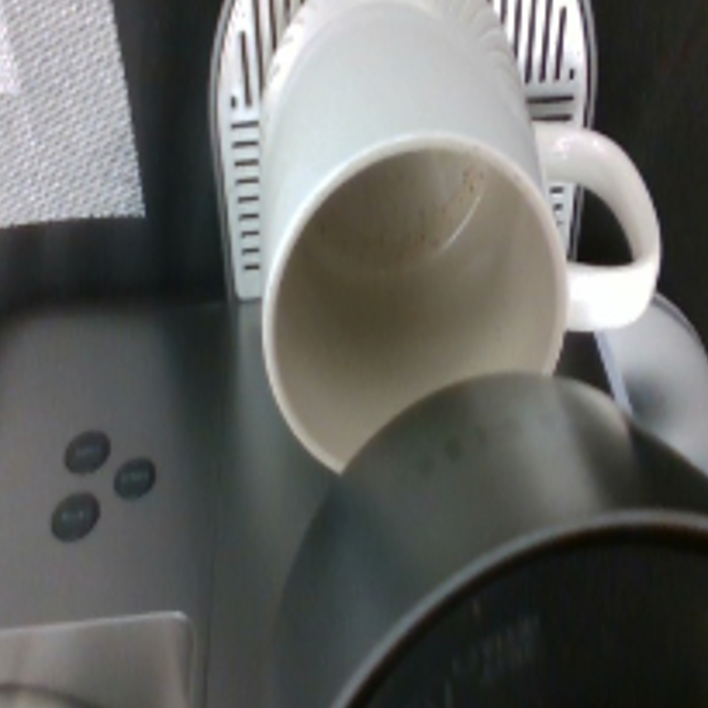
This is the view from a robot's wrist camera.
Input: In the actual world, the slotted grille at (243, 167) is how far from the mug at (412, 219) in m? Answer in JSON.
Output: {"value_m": 0.069}
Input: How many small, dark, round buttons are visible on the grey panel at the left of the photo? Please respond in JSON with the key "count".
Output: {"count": 3}
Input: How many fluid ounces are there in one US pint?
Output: 16 fluid ounces
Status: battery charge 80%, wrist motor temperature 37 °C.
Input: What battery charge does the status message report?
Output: 80%
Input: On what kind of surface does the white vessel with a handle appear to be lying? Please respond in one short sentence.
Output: It appears to be lying on a pale, slotted grille above a dark surface.
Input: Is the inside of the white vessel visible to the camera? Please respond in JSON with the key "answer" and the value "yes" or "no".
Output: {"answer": "yes"}
